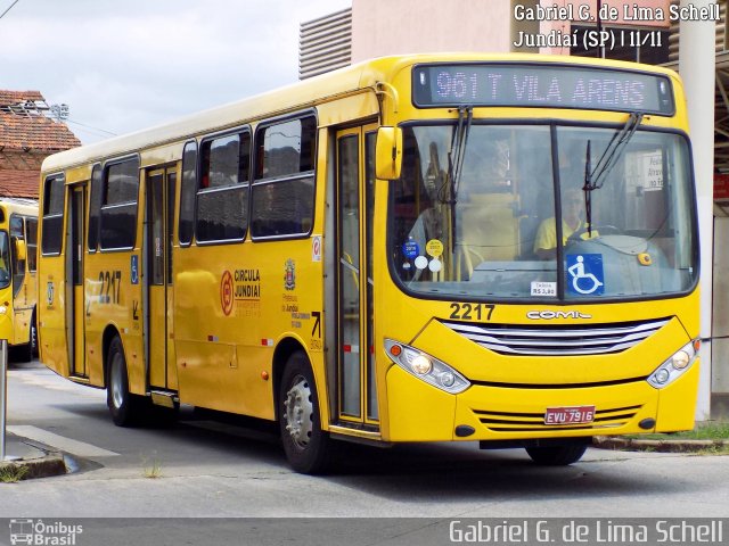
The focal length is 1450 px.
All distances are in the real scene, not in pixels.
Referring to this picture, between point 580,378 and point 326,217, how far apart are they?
7.94ft

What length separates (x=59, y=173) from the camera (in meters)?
18.9

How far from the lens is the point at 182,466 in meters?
12.5

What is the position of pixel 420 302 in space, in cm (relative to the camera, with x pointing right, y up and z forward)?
(39, -20, 1011)

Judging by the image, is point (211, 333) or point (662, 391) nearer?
point (662, 391)

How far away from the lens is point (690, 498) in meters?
10.3

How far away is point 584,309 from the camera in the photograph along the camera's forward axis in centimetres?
1030

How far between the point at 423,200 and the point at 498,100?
0.93 metres

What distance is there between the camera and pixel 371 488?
11.0 m

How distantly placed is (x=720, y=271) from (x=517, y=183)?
13007 mm

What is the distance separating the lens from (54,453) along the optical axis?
12156mm

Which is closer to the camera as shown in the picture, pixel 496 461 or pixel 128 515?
pixel 128 515

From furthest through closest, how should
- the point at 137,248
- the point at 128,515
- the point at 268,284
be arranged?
the point at 137,248, the point at 268,284, the point at 128,515

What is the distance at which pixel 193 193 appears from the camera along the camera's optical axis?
1432 cm

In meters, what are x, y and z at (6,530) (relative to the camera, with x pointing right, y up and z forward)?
(-2.21, -1.59, 8.91)

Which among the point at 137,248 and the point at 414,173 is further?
the point at 137,248

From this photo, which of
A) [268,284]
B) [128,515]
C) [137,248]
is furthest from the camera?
[137,248]

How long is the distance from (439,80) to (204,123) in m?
4.38

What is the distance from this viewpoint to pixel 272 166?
41.1ft

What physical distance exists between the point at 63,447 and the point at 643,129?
6.45 metres

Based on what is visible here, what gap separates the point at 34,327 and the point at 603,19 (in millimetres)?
14078

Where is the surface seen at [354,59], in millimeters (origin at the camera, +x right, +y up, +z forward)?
(-243, 5363, 36312)

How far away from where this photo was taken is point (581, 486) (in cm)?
1114
